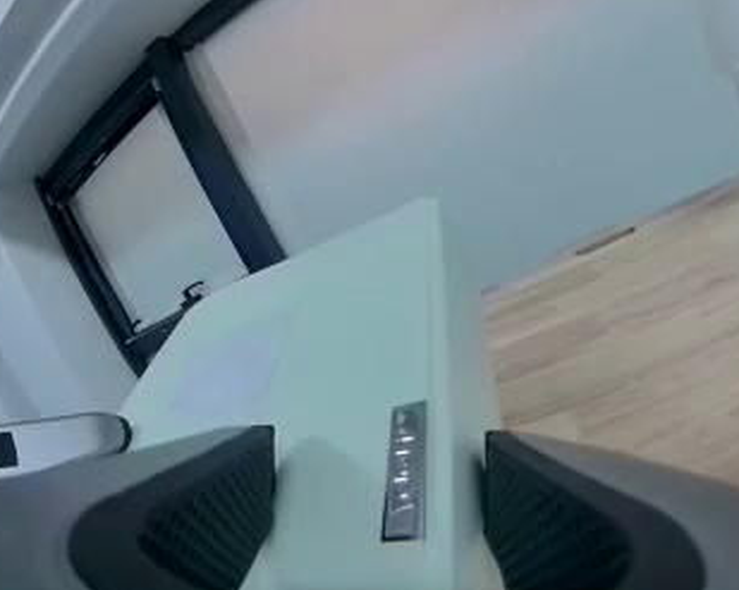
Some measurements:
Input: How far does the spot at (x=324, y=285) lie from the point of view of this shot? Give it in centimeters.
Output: 15.9 cm
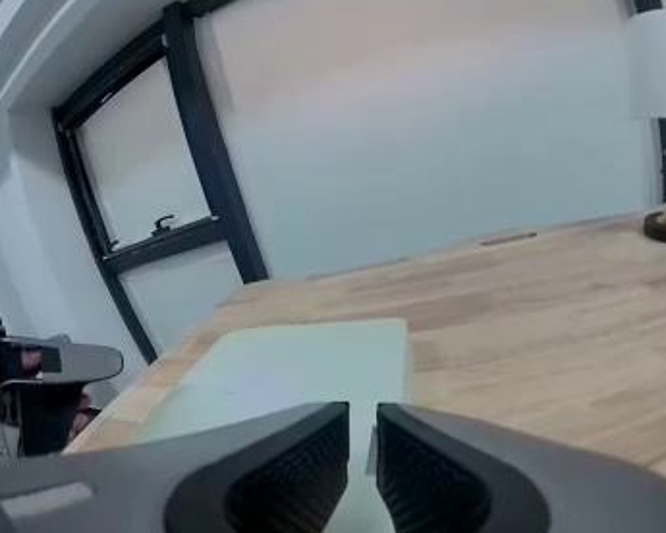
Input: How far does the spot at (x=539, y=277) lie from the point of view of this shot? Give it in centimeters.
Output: 36.9 cm
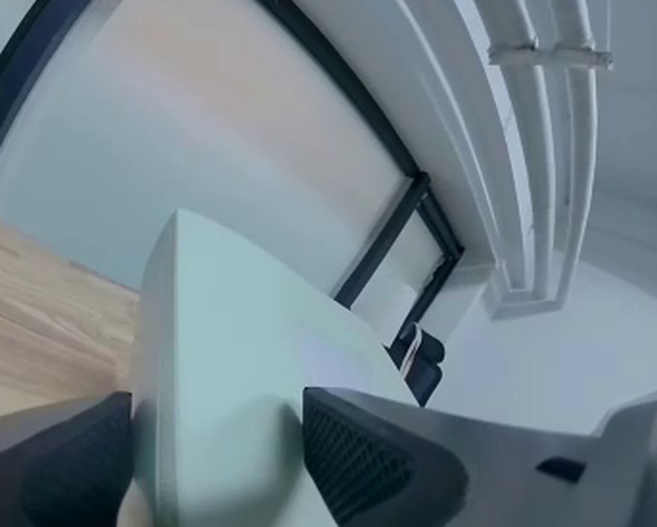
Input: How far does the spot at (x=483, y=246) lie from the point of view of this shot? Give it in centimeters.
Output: 197.2 cm
